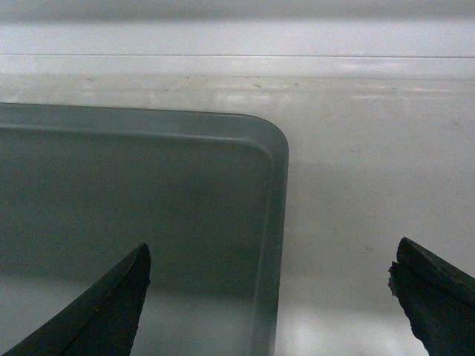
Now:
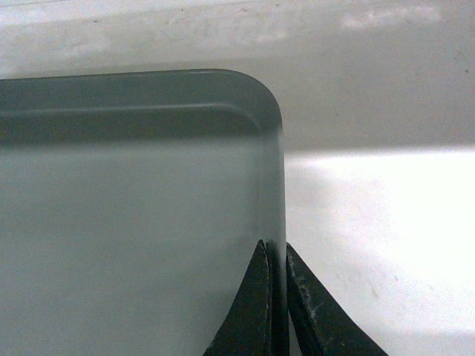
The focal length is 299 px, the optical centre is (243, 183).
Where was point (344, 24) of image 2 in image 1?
[369, 107]
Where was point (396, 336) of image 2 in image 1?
out of view
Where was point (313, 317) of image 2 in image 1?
on the gripper
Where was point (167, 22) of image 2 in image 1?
[168, 83]
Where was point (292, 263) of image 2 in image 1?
on the gripper
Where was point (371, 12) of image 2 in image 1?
[402, 97]
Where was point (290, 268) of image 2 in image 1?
on the gripper
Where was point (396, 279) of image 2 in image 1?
out of view
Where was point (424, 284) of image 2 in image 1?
out of view
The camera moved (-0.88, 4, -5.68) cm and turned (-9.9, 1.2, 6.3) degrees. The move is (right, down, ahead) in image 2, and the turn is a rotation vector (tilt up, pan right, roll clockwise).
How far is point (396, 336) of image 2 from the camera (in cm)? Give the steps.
Match in image 1: out of view, so can't triangulate
Depth by eye ≈ 13.4 cm
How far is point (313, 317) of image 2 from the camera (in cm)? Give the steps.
Match in image 1: it moves with the camera, so can't triangulate
Depth by eye ≈ 6.8 cm
